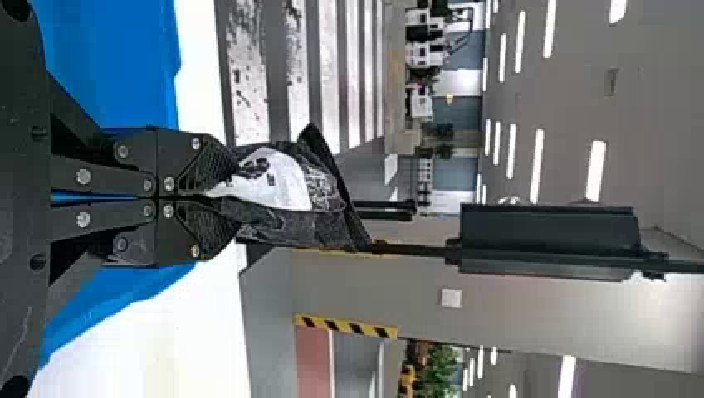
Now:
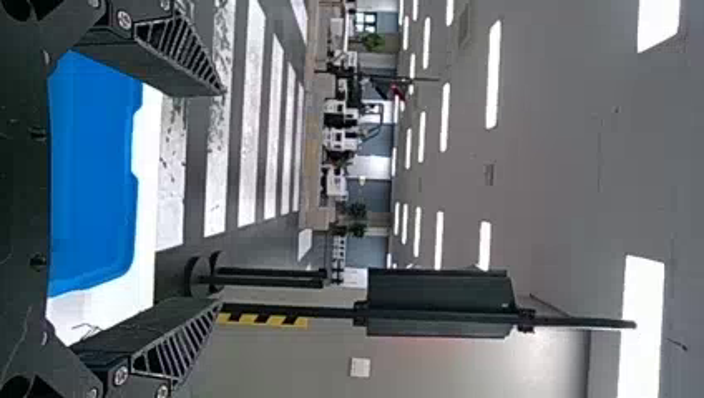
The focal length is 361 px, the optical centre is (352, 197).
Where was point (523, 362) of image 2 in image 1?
[641, 302]
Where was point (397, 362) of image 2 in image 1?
[491, 295]
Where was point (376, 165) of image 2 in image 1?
[464, 79]
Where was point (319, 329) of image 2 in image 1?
[409, 260]
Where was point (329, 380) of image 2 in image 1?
[420, 308]
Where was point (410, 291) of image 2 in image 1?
[510, 229]
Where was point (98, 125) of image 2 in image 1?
[137, 99]
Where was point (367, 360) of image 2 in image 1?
[458, 292]
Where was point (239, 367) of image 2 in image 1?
[334, 292]
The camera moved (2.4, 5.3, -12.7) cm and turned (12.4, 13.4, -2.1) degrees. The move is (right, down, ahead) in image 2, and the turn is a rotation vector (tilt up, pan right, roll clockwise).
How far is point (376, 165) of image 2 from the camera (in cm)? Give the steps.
Same point in image 1: (464, 79)
Lens distortion: small
Without the rotation = (464, 79) rotated by (-12.4, -13.4, 2.1) degrees = (376, 167)
Shift in y = 167 - 165 = 2 px, too small to triangulate
Estimated depth: about 1035.9 cm
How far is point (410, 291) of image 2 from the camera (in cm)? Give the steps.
Same point in image 1: (510, 229)
Lens distortion: small
Without the rotation = (510, 229) rotated by (-12.4, -13.4, 2.1) degrees = (419, 310)
Shift in y = 310 - 291 = 19 px
Pixels from centre = 310 - 197 = 113 px
Depth = (focal length * move down - pixels from centre * move ahead) / shift = (361 * 5.3 - 113 * (-12.7)) / 19 = (1913.3 - (-1435.1)) / 19 = 3348.4 / 19 = 176.2 cm
